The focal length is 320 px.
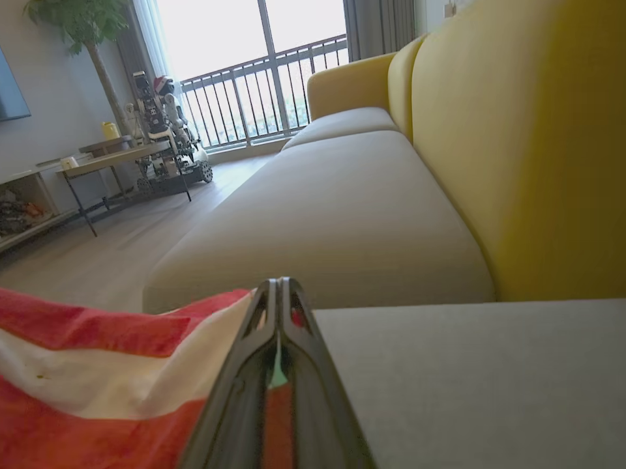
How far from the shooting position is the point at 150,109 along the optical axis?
2690mm

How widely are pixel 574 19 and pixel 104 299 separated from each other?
1.48m

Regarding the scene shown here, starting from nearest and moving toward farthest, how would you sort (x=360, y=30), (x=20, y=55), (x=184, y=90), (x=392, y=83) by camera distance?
(x=392, y=83) < (x=20, y=55) < (x=360, y=30) < (x=184, y=90)

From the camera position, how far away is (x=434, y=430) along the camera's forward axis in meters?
0.17

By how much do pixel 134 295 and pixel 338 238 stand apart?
41.58 inches

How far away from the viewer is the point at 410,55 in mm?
1467

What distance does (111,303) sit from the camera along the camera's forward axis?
1180mm

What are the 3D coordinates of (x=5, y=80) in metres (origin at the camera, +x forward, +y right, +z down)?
(2.200, -2.313, -1.184)

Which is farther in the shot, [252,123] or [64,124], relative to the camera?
[252,123]

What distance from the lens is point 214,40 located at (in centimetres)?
370.6

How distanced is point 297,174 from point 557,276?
2.069 ft

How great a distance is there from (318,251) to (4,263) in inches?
102.04

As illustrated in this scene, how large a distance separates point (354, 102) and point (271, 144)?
145.7cm

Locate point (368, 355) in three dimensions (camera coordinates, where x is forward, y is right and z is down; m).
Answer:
(0.230, 0.040, 0.087)

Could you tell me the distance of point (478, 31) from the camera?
59.7cm

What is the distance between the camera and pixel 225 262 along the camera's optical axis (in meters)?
0.51

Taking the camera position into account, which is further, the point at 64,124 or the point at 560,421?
the point at 64,124

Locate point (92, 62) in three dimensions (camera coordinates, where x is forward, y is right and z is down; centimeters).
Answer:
(311.9, -223.1, -176.2)

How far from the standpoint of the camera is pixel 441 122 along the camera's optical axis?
34.41 inches

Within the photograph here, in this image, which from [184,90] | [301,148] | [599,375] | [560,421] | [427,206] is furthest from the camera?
[184,90]

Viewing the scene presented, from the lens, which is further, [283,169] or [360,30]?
[360,30]

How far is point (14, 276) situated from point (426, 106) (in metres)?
2.28

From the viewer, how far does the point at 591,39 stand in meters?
0.32
